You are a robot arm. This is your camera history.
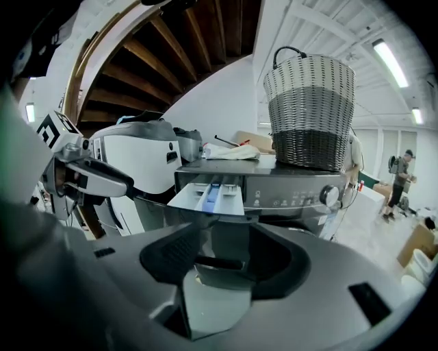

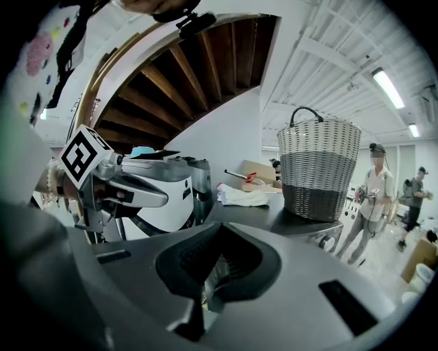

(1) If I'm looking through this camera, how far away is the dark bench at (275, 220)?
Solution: ~0.37 m
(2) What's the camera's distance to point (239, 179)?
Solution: ~1.81 m
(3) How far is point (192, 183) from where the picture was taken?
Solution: ~1.19 m
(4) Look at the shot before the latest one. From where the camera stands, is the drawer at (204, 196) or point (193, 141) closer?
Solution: the drawer at (204, 196)
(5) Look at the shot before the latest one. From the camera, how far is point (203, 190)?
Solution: ~0.31 m
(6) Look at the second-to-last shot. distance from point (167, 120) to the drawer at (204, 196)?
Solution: ~1.86 m
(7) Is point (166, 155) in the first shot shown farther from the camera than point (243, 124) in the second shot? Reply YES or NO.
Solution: NO
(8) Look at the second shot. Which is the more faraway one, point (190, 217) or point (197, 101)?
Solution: point (197, 101)
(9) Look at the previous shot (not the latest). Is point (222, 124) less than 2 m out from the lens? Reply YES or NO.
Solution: YES
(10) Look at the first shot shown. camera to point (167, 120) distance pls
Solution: ~1.56 m
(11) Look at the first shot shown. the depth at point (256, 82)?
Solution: ~1.75 m
